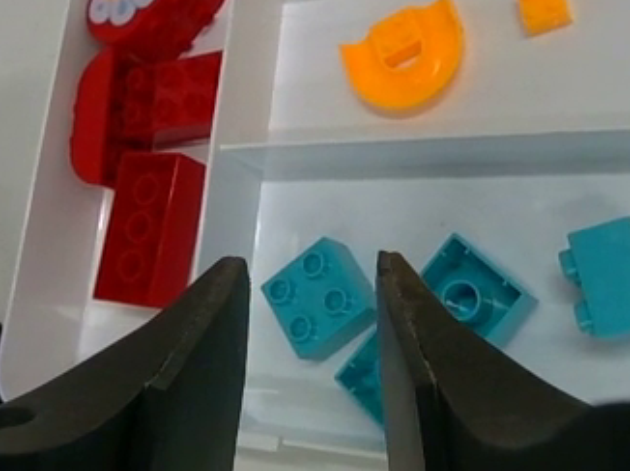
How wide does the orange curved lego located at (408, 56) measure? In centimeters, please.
About 4.7 cm
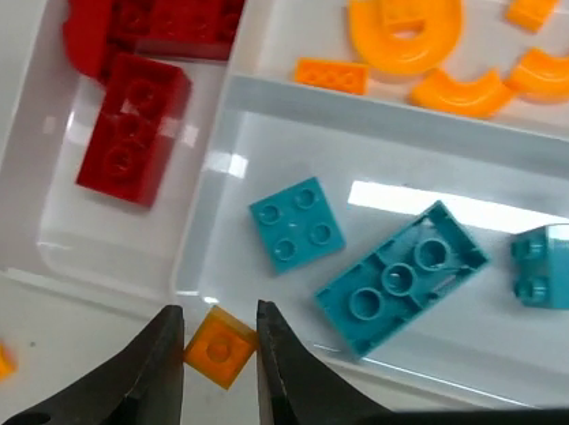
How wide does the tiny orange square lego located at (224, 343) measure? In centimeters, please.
About 1.4 cm
